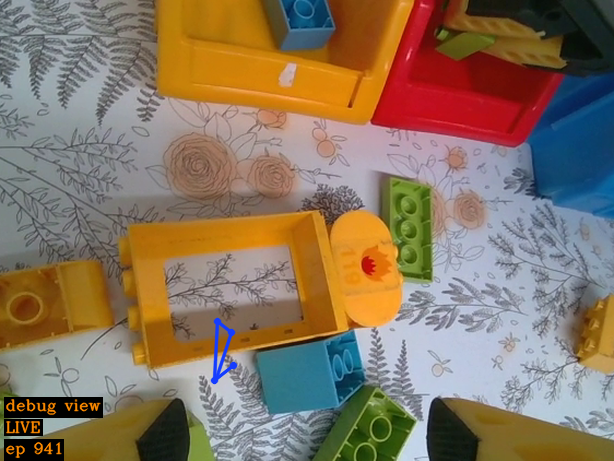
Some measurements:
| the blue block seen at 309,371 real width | 1.3 inches |
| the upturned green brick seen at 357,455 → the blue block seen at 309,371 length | 2.2 inches |
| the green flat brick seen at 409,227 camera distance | 10.6 inches |
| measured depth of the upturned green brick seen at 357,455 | 8.7 inches |
